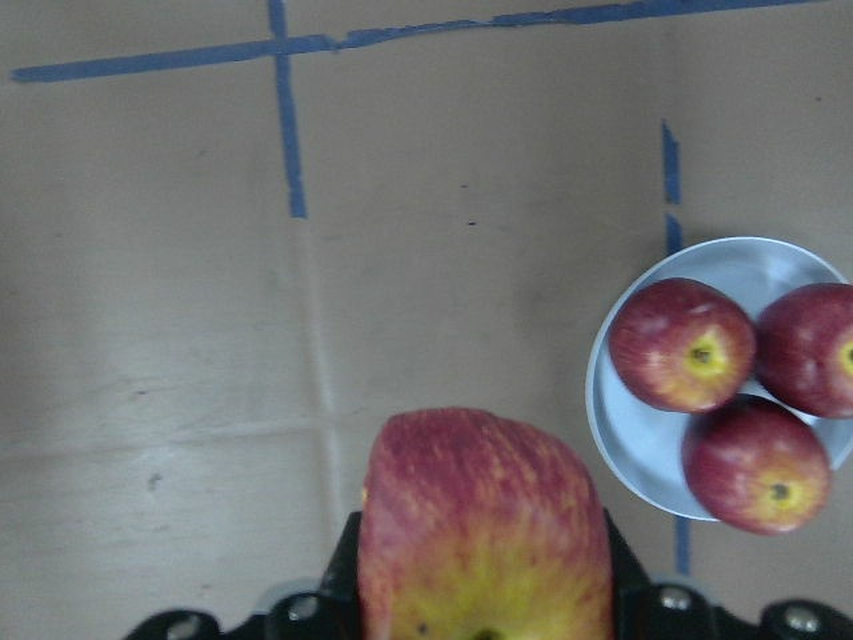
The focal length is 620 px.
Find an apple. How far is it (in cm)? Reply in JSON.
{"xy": [484, 546], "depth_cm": 10.9}
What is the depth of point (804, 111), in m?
0.382
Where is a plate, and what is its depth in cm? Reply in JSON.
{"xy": [637, 436], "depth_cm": 40.6}
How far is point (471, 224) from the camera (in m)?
0.388
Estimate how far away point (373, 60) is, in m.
0.373
